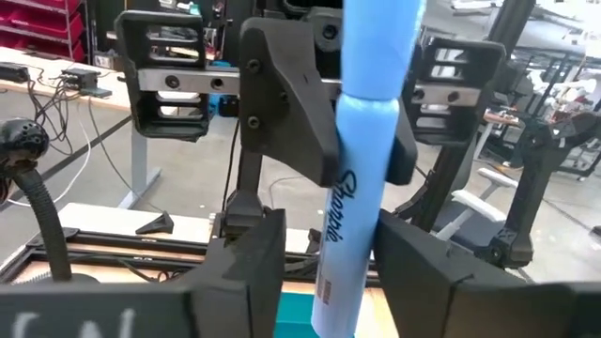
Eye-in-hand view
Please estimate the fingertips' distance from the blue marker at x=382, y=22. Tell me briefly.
The blue marker at x=382, y=22 sits 6.7 cm from the gripper's fingertips.

